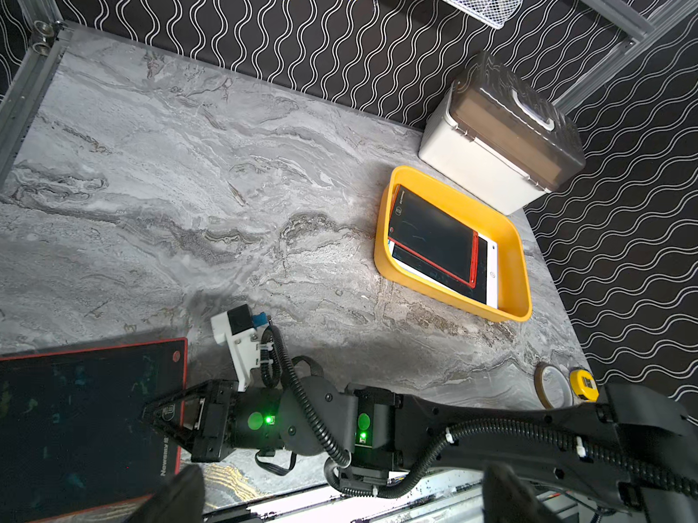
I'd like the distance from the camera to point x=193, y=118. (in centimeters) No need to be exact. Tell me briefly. Maybe 49 centimetres.
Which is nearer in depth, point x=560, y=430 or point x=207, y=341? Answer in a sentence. Point x=560, y=430 sits closer.
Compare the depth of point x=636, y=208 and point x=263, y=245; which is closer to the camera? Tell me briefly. point x=263, y=245
